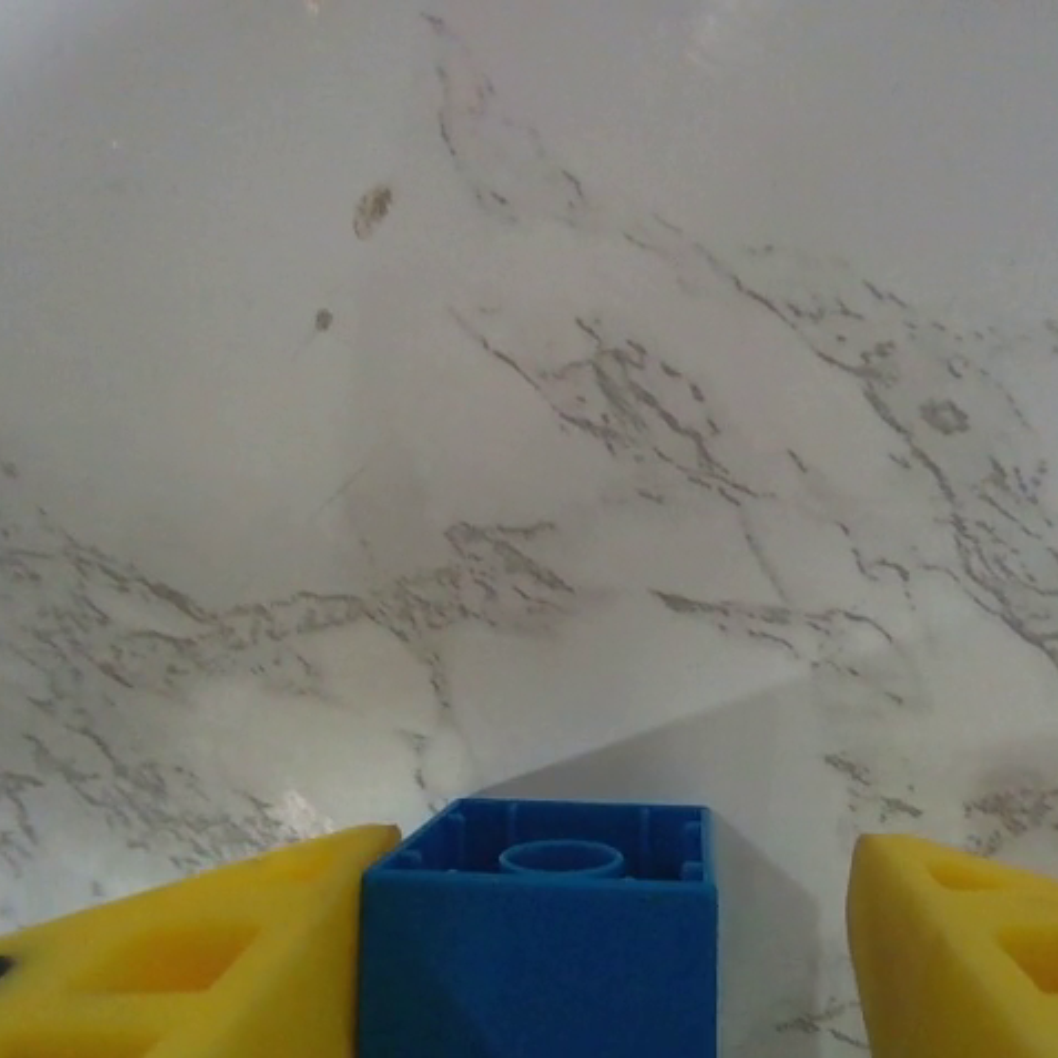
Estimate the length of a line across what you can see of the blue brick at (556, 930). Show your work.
Actual size ≈ 3.2 cm
Endpoints: (362, 930), (717, 930)
Apparent size = 717 - 362 = 355 px
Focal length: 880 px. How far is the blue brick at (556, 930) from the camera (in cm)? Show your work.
Depth = focal length * actual size / apparent size = 880 * 3.2 / 355 = 7.9 cm
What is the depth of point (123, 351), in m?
0.117
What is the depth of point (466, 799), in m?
0.104
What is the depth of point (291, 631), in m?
0.112
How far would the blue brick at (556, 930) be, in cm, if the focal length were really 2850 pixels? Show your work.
Depth = focal length * actual size / apparent size = 2850 * 3.2 / 355 = 25.7 cm
